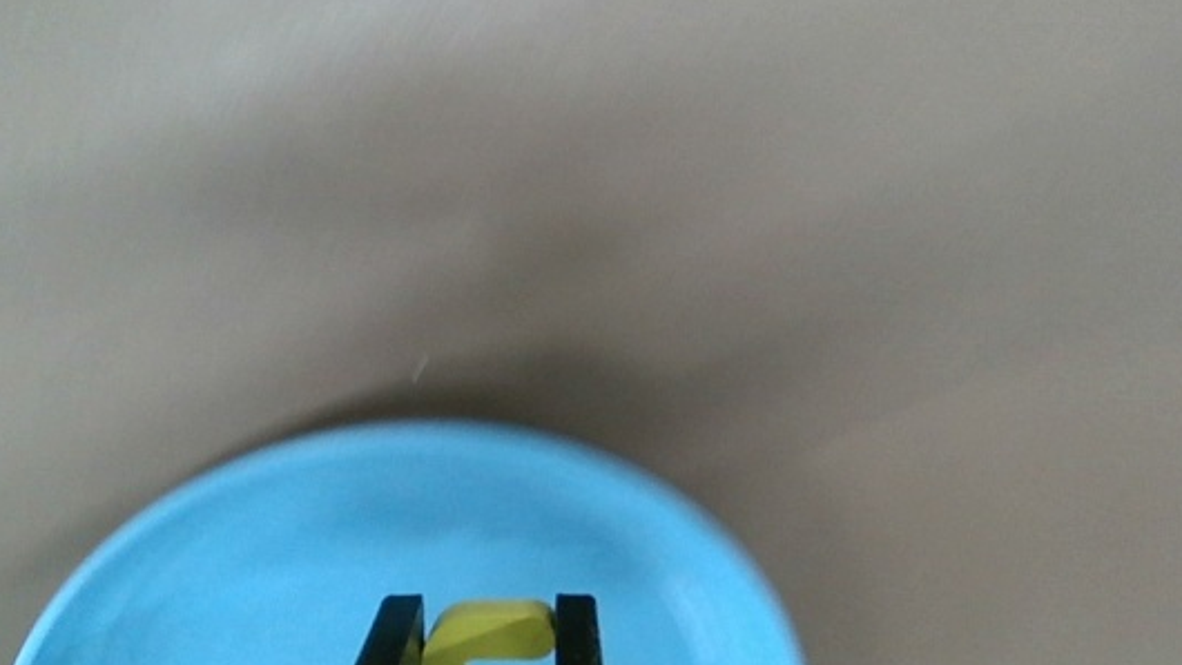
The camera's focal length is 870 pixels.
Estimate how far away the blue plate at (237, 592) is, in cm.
19.6
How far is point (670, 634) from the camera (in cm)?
22.3
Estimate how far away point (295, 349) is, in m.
0.20
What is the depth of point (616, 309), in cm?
20.7
